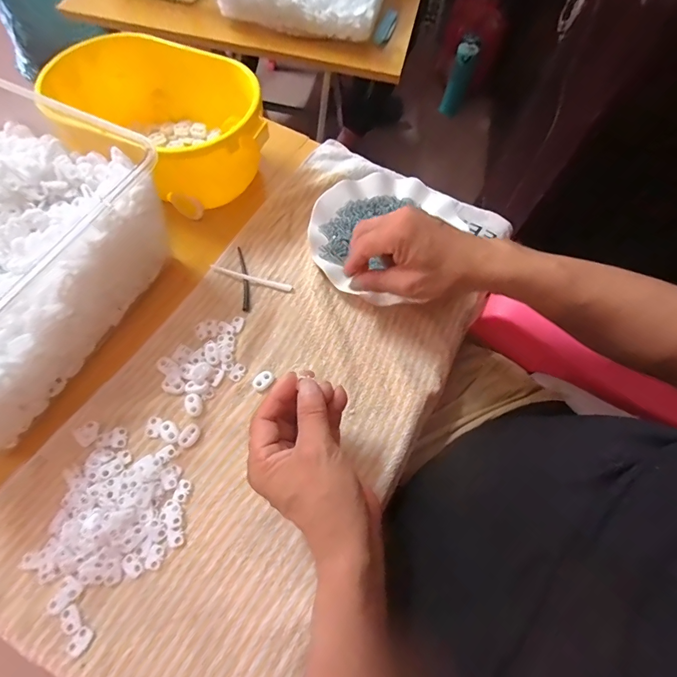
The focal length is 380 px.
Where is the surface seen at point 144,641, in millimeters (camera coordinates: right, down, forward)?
(-149, 232, 295)

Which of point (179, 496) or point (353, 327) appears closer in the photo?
point (179, 496)

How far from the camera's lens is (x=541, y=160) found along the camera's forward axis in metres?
1.435

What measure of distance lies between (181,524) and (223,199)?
0.347 m

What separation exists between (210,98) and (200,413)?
395mm

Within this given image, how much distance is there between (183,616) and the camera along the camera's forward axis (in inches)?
11.90

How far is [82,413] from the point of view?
36.5cm

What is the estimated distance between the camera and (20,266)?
13.08 inches

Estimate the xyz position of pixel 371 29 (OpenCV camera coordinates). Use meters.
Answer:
(0.052, -0.492, 0.612)

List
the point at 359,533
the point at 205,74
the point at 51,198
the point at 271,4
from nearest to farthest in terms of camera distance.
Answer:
the point at 359,533
the point at 51,198
the point at 205,74
the point at 271,4

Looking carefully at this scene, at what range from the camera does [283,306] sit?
0.424 m

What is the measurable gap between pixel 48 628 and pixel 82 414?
166 millimetres

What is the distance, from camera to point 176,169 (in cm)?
41.1

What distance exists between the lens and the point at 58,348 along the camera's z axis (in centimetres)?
33.3

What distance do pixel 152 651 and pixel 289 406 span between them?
213 millimetres

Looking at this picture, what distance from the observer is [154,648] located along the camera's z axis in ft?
0.961

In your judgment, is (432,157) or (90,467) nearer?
(90,467)

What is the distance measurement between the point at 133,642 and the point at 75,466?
0.497ft

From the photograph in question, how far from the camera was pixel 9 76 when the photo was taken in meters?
1.448

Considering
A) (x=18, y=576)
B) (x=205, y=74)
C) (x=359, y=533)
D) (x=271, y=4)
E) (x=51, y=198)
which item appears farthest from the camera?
(x=271, y=4)

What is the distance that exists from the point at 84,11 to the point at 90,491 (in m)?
0.813

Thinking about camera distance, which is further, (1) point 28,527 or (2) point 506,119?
(2) point 506,119

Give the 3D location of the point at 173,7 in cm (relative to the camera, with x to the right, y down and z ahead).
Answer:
(-29.2, -58.7, 68.2)
